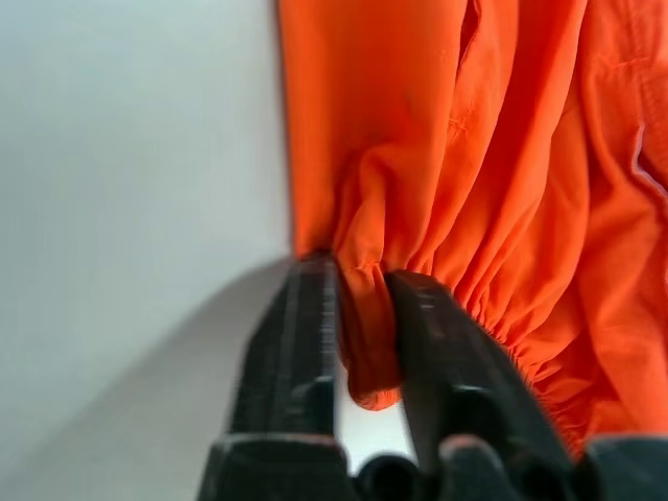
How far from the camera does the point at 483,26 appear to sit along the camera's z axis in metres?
0.090

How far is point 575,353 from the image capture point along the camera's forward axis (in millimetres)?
127

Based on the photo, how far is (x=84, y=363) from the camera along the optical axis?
0.083 meters

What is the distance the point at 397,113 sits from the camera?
88mm

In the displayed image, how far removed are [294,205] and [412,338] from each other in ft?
0.130

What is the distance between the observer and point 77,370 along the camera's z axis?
0.082 meters

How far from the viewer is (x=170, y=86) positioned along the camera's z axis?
0.249 ft

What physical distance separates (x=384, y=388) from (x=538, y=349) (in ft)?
0.211

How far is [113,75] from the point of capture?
0.071 m

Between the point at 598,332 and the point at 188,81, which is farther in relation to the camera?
the point at 598,332

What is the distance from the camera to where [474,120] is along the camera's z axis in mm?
96

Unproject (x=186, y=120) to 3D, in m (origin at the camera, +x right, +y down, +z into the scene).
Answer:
(-0.028, -0.025, 0.079)

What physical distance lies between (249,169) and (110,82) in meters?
0.030

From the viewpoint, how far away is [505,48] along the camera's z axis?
9.5 centimetres

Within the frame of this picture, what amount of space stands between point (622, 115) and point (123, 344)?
0.454 feet

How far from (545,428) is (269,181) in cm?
7.0

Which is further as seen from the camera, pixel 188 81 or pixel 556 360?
pixel 556 360

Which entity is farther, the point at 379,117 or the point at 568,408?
the point at 568,408

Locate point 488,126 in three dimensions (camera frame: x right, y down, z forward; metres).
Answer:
(0.038, -0.029, 0.097)

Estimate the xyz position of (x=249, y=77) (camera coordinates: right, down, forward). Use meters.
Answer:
(-0.016, -0.035, 0.083)

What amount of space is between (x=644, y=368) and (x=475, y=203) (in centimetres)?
7.7
